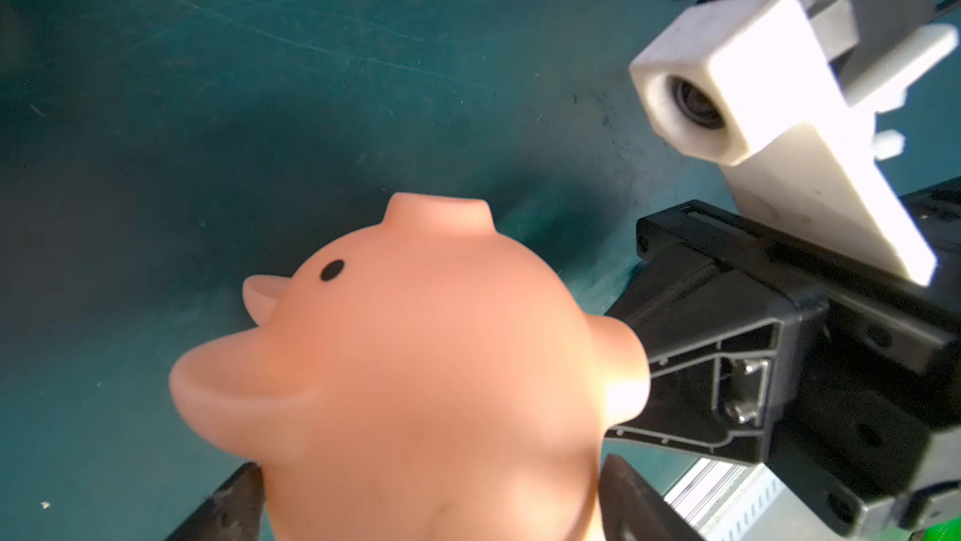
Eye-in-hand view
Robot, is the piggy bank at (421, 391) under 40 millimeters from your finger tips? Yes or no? Yes
